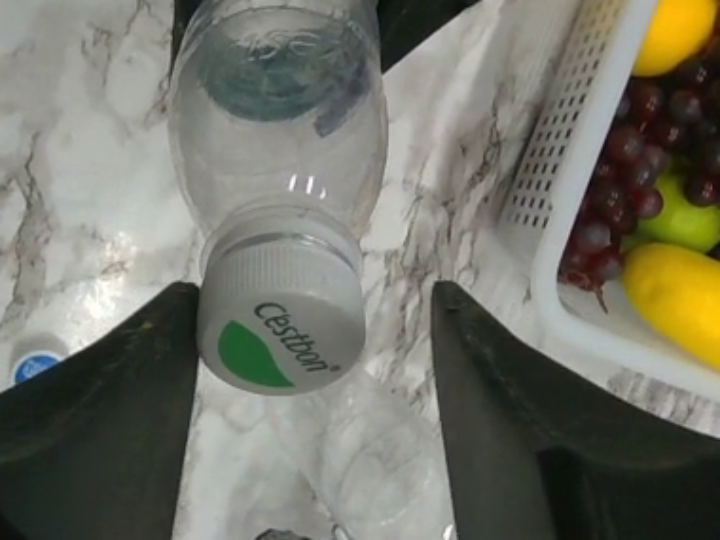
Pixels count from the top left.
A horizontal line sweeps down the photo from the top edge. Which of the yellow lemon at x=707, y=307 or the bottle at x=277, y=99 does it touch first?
the bottle
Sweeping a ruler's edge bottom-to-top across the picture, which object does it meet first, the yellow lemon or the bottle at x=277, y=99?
the yellow lemon
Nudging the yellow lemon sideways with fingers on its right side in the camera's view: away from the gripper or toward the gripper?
toward the gripper
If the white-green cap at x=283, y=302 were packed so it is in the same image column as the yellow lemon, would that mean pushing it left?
no
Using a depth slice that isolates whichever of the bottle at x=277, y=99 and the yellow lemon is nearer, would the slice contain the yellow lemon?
no
